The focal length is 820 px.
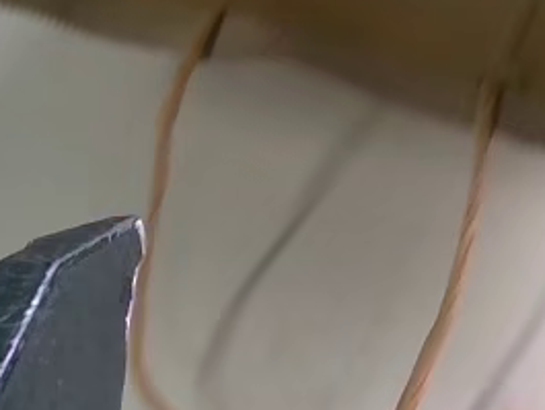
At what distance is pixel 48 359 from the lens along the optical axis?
0.074 m

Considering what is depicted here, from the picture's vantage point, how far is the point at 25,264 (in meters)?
0.081

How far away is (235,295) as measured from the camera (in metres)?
0.237

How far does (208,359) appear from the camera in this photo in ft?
0.754

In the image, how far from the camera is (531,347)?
0.203 m

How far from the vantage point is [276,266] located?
237mm

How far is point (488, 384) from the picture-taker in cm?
20.3

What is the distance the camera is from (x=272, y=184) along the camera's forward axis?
250 millimetres

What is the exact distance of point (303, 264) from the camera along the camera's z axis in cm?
23.5
